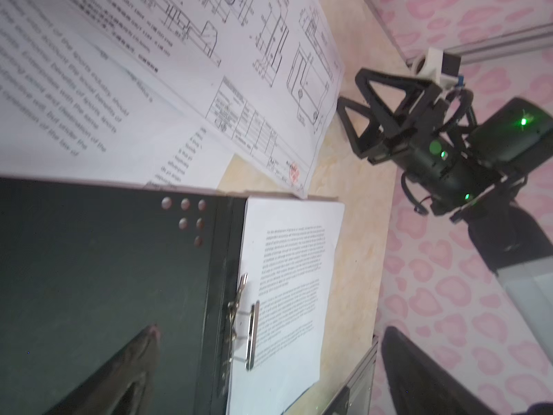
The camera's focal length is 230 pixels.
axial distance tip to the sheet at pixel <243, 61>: 18.5 cm.
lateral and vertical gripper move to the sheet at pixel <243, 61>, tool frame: Left: 2.1 cm; up: 10.4 cm.
